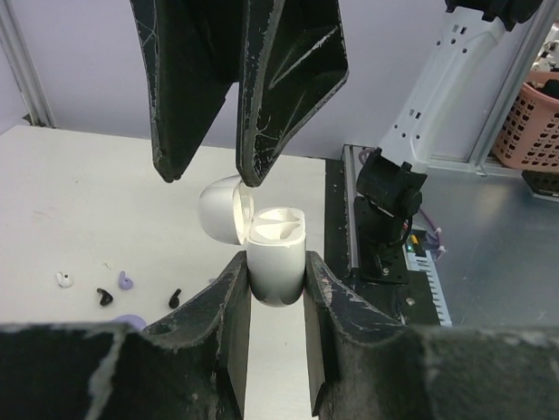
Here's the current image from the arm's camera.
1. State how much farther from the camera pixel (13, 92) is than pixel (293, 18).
636 millimetres
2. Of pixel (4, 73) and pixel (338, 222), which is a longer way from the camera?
pixel (4, 73)
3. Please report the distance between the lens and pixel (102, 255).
512 millimetres
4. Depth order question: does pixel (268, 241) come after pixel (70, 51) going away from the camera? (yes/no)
no
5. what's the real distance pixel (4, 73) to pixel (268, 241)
917 millimetres
